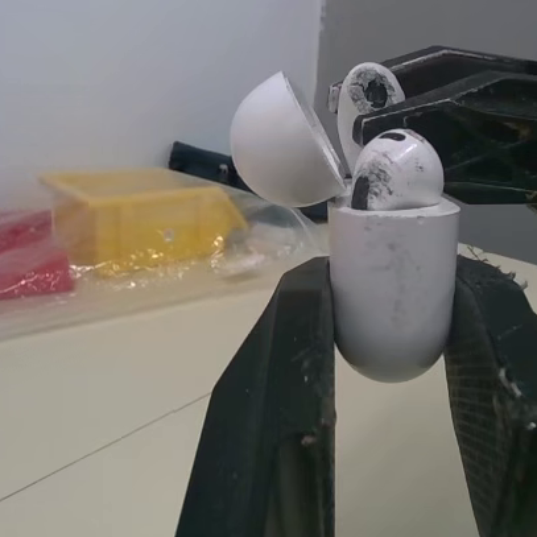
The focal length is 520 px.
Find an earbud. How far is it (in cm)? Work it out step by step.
Pixel: (397, 176)
Endpoints: (354, 170), (442, 170)
Span in pixels = 442 - 354 = 88 px
True span: about 1.4 cm
Distance = focal length * true span / span in pixels = 520 * 1.4 / 88 = 8.3 cm
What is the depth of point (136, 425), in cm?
29.6
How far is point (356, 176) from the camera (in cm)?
8.1
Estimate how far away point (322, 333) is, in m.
0.07
